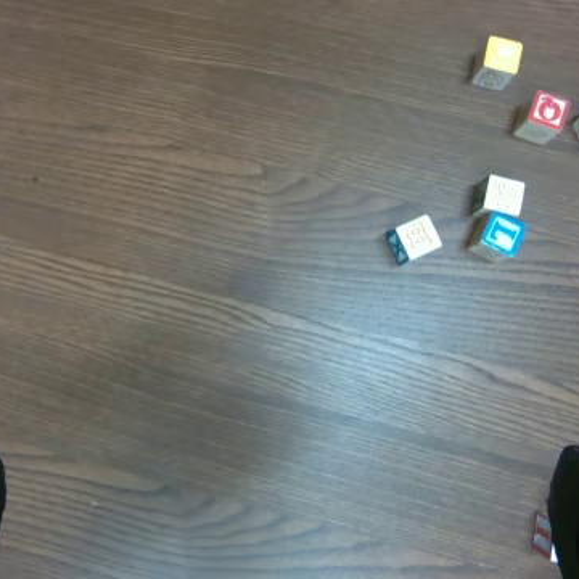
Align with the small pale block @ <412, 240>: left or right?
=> right
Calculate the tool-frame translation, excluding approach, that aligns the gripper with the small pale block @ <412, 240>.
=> right by 117 mm, down by 79 mm
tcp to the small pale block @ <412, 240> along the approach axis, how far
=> 332 mm
